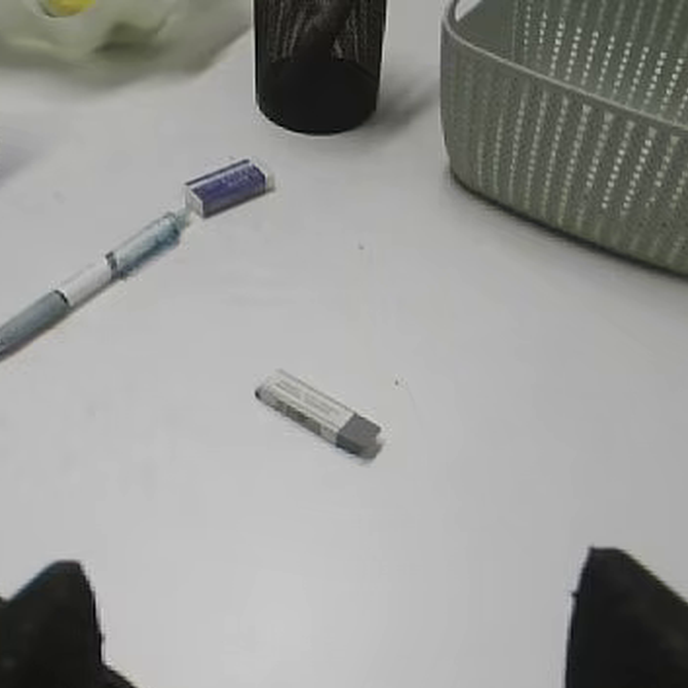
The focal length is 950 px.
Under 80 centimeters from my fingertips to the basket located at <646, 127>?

Yes.

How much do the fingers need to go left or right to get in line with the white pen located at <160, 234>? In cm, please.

8.7 centimeters left.

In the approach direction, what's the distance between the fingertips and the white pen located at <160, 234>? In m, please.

0.408 meters.

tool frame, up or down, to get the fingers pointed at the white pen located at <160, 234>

Down.

